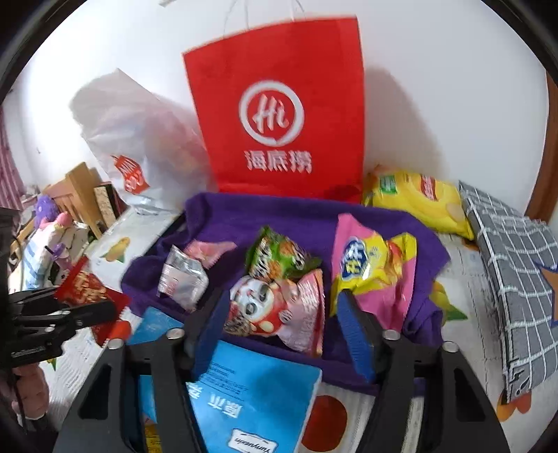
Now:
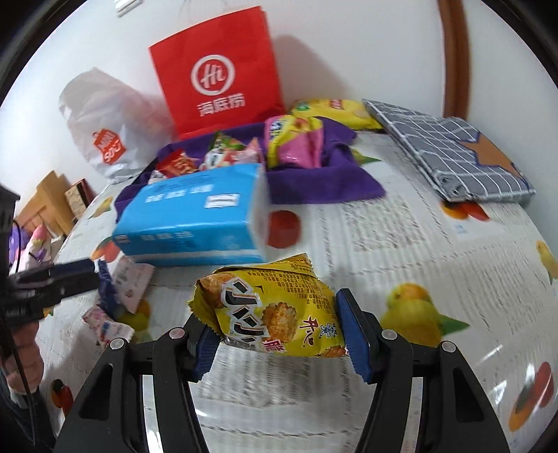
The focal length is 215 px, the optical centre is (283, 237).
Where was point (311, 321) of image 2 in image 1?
out of view
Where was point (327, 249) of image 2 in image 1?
out of view
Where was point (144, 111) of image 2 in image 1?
[175, 140]
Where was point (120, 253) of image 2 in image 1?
hidden
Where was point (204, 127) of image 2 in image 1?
[251, 183]
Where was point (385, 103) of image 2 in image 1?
[478, 189]
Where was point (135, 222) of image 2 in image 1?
hidden
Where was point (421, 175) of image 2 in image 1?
[499, 343]
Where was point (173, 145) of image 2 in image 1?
[209, 196]
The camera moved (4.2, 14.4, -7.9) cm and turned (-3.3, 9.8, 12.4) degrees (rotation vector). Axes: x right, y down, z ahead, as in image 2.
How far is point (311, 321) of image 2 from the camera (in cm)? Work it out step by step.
In image 1: out of view, so can't triangulate
Depth ≈ 8.9 cm
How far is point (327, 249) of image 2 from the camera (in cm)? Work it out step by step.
In image 1: out of view, so can't triangulate
Depth ≈ 18.9 cm
